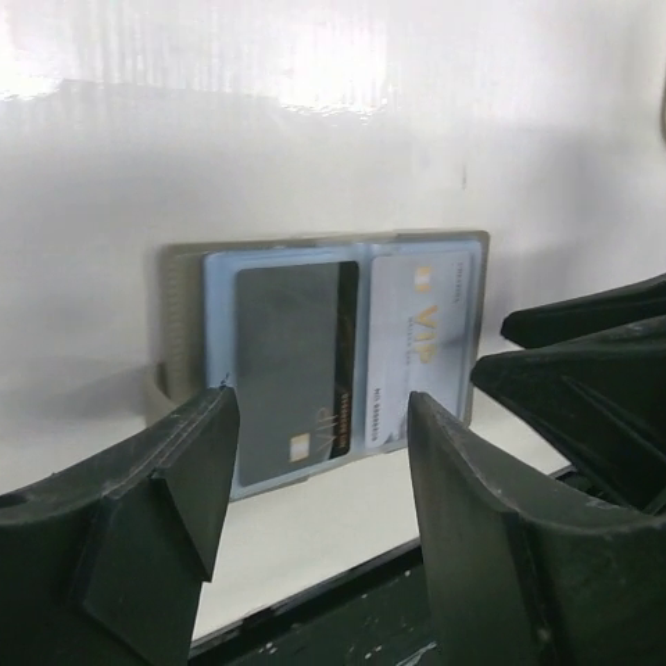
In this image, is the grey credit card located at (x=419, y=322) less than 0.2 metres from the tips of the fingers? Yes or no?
Yes
